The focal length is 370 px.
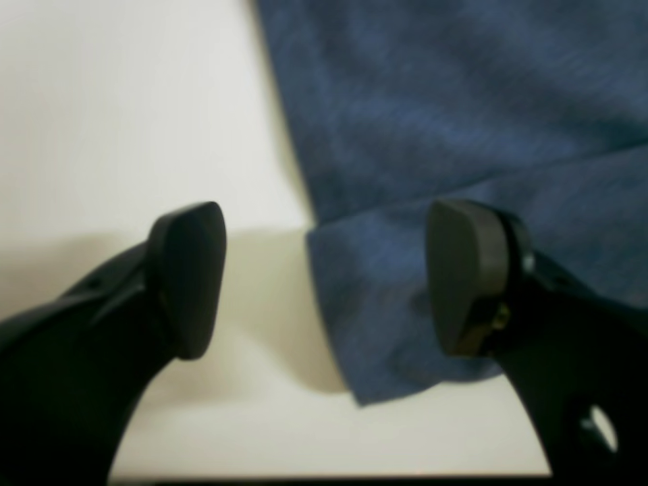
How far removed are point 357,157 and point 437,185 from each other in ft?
0.14

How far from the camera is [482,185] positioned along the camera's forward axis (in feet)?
0.54

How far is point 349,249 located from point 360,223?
1.4 cm

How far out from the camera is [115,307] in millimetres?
71

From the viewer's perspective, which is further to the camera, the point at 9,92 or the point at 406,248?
the point at 9,92

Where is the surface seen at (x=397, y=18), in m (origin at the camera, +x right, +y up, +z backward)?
(0.034, 0.104, -0.169)

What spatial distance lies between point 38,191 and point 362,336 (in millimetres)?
234

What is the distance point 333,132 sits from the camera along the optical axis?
182mm

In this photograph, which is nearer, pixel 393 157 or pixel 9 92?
pixel 393 157

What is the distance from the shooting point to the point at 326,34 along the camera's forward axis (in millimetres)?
177

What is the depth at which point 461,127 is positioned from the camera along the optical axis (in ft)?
0.54

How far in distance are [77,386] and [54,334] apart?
1.1 centimetres

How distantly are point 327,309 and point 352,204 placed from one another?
56mm

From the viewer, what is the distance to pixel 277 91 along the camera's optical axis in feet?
0.62

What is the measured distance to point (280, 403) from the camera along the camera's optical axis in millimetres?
216

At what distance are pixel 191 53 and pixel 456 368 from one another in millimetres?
216

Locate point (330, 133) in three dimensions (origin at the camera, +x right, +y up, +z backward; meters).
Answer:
(0.003, 0.054, -0.183)

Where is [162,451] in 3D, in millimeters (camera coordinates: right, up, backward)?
(-109, -141, -248)

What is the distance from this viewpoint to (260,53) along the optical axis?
190 mm

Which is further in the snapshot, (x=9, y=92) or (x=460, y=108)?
(x=9, y=92)

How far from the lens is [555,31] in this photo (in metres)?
0.15
